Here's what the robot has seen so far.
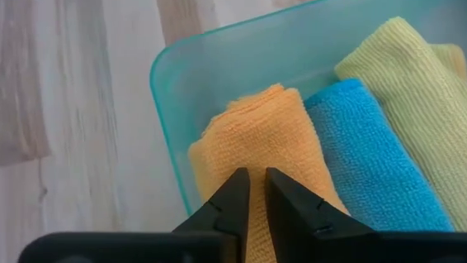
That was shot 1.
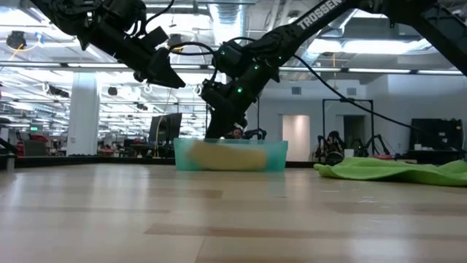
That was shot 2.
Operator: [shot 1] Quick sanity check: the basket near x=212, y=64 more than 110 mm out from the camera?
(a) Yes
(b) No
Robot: (a)
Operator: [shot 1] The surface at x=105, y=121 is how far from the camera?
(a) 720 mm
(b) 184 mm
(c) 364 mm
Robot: (b)
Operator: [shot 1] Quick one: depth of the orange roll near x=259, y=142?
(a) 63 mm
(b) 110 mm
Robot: (b)
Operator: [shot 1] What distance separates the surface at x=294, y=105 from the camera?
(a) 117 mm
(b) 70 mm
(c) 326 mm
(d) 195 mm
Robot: (a)
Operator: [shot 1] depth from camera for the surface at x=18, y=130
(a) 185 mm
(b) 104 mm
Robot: (a)
